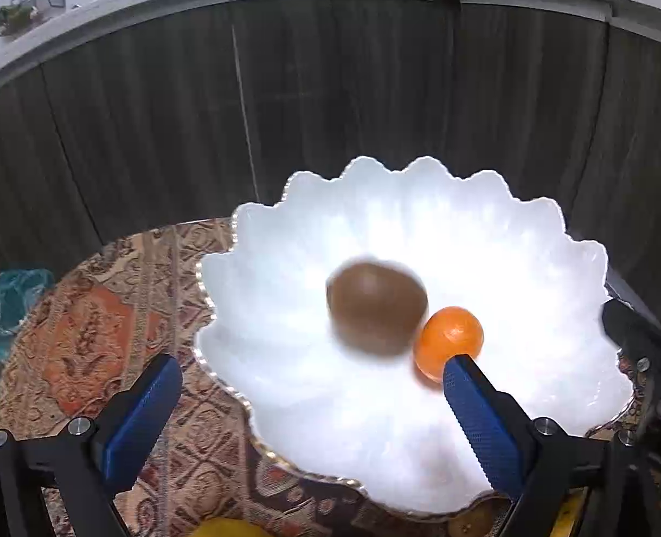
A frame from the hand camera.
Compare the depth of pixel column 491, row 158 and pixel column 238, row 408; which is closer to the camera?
Pretty sure it's pixel column 238, row 408.

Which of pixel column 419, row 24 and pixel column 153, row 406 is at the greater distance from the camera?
That would be pixel column 419, row 24.

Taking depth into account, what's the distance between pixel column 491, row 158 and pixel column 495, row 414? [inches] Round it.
Approximately 24 inches.

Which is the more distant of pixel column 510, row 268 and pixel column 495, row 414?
Pixel column 510, row 268 is deeper.

